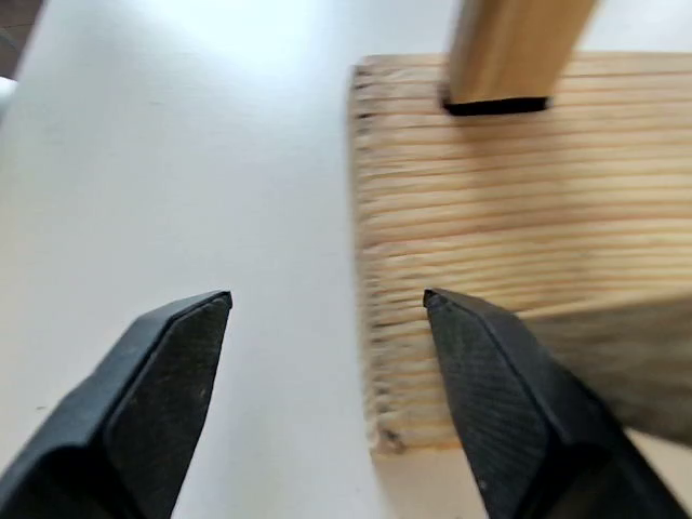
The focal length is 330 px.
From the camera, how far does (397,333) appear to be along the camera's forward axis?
0.359ft

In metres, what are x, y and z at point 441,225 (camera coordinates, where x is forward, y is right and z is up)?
(0.123, 0.038, 0.020)

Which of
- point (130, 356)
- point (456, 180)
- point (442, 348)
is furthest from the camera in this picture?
point (456, 180)

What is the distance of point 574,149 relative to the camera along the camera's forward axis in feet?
0.44

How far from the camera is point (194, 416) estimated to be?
76 millimetres

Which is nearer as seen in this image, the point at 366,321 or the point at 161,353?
the point at 161,353

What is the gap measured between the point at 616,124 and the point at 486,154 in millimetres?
61

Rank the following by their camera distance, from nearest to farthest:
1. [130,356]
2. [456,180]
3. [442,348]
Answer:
1. [130,356]
2. [442,348]
3. [456,180]

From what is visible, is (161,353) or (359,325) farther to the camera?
(359,325)

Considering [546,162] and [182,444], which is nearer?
[182,444]

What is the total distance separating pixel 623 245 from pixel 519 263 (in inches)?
1.59

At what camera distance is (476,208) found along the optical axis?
0.410 ft

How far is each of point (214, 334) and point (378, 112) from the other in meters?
0.12

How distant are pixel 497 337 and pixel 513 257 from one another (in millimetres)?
66

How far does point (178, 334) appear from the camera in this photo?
0.229ft

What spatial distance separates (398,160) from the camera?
0.444 ft

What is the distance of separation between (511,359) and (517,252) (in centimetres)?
7.2

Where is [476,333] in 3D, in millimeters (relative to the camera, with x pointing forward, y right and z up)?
(70, 29, -12)

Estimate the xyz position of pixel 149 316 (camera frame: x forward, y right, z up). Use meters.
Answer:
(0.071, -0.041, -0.008)

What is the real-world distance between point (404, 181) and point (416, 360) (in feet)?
0.23

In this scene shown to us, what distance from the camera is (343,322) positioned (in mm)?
113

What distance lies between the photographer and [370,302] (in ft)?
0.38

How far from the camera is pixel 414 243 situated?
0.398 ft
